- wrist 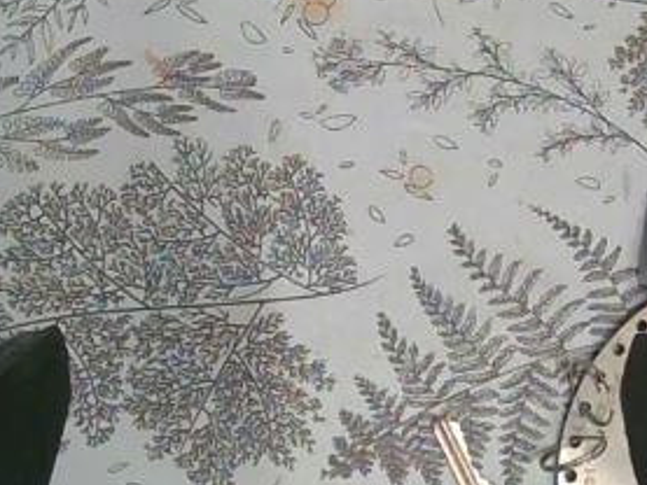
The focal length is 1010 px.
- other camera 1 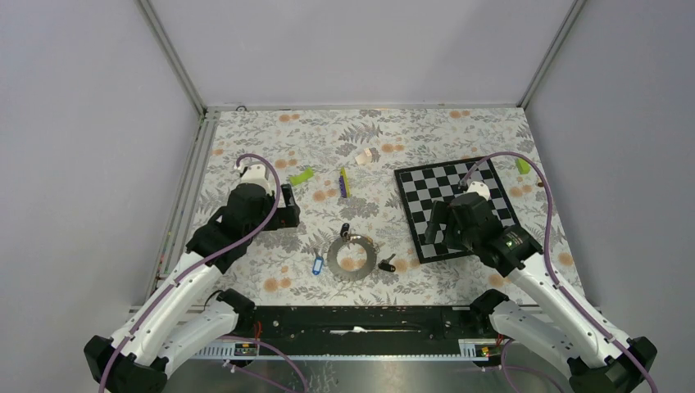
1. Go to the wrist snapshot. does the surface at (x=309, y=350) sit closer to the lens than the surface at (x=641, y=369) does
no
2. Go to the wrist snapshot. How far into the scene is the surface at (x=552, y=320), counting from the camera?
Maybe 33.1 centimetres.
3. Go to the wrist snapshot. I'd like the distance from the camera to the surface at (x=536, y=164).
The surface at (x=536, y=164) sits about 33.4 centimetres away.
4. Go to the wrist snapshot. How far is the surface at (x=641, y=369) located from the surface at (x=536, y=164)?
I get 19.8 centimetres.
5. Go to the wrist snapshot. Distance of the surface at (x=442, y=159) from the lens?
I'd say 32.8 centimetres.
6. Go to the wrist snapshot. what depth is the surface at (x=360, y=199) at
32.2 centimetres or so.
